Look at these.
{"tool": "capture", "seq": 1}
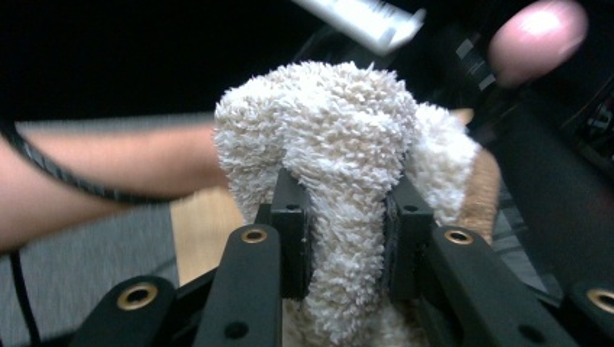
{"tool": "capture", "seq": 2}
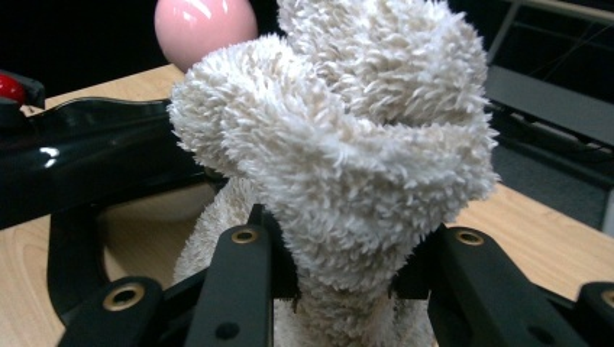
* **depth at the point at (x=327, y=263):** 7.0 centimeters.
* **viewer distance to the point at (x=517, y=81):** 142.3 centimeters.
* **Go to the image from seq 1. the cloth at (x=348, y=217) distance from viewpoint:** 8.4 centimeters.
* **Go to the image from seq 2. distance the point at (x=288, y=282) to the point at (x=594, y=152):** 225.7 centimeters.
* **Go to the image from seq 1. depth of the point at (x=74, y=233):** 100.3 centimeters.
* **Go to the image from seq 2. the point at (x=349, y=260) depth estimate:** 6.9 centimeters.
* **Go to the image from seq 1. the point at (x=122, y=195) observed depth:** 23.2 centimeters.
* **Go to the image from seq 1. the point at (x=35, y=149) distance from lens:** 21.6 centimeters.
